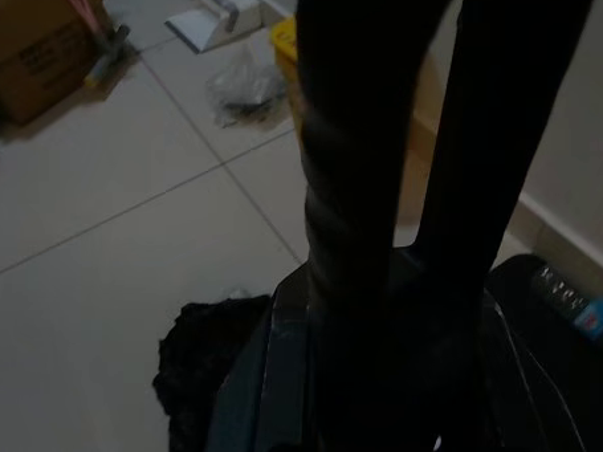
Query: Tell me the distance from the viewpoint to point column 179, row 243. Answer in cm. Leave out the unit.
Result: 96.3
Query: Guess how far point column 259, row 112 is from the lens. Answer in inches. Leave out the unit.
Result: 45.3
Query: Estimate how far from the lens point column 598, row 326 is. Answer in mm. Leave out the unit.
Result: 723
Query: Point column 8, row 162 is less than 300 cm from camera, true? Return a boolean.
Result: True
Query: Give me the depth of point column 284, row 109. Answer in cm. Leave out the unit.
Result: 115.7
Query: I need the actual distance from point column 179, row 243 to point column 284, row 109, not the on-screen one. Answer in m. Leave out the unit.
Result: 0.389
